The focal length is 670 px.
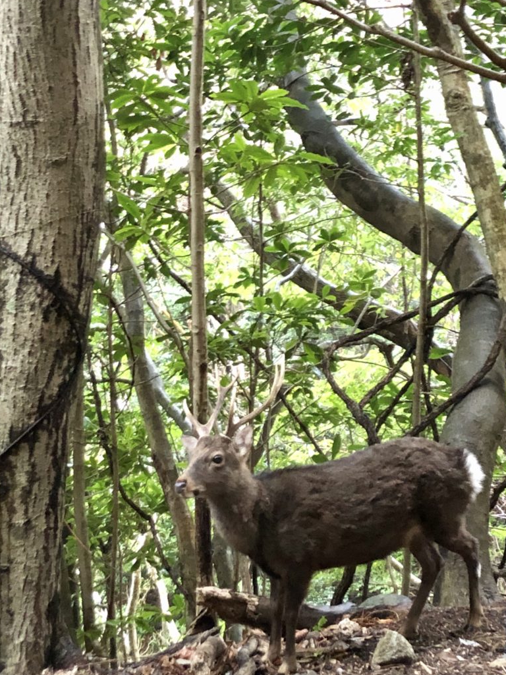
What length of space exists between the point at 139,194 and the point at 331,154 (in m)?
1.76

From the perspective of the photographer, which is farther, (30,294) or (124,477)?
(124,477)

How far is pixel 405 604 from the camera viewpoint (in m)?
3.29

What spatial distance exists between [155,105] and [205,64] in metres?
0.94

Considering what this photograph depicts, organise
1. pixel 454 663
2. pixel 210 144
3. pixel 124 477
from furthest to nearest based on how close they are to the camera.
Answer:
1. pixel 124 477
2. pixel 210 144
3. pixel 454 663

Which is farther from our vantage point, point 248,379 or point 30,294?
point 248,379

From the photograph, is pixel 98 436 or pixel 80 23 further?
pixel 98 436

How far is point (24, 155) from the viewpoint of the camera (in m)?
2.74

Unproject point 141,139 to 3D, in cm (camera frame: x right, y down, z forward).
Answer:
(-53, -94, 320)

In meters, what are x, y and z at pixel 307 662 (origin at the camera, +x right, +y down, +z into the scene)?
(0.22, 1.32, 2.70)

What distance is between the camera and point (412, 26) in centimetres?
408

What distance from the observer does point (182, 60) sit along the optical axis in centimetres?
402

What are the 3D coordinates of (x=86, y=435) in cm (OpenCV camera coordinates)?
(-119, 70, 477)

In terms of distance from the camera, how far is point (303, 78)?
5.35 m

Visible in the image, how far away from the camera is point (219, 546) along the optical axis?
197 inches

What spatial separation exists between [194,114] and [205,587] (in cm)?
205

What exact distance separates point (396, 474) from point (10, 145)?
2108mm

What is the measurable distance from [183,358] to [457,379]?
163cm

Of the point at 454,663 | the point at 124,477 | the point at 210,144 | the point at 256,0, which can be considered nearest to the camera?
the point at 454,663

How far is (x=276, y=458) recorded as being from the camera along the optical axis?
6.76 m

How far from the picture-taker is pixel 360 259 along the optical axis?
771 cm

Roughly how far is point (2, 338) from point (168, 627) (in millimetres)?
7414

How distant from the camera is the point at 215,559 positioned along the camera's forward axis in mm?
5106
